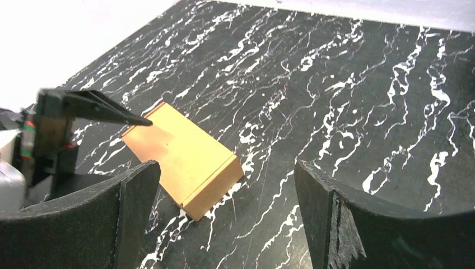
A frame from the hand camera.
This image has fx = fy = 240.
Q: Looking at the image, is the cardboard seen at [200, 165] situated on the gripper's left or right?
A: left
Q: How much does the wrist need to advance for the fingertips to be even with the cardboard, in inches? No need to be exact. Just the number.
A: 4
